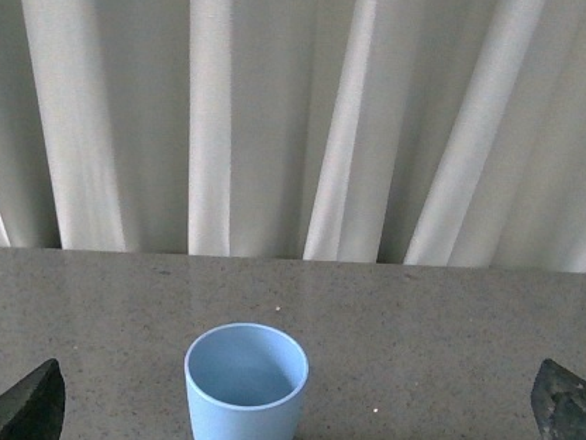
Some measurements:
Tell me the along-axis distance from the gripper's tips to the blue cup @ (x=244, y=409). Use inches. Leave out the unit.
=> 6.2
